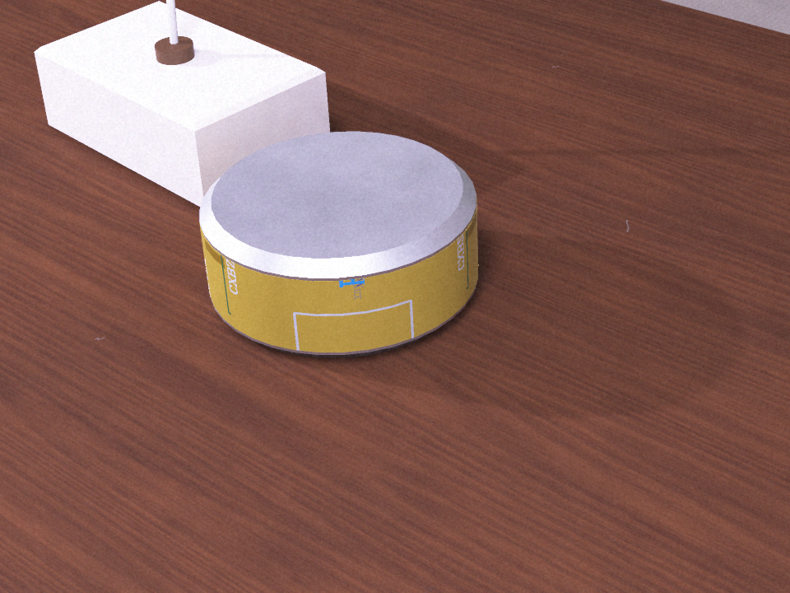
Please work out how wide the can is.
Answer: 3.2 in
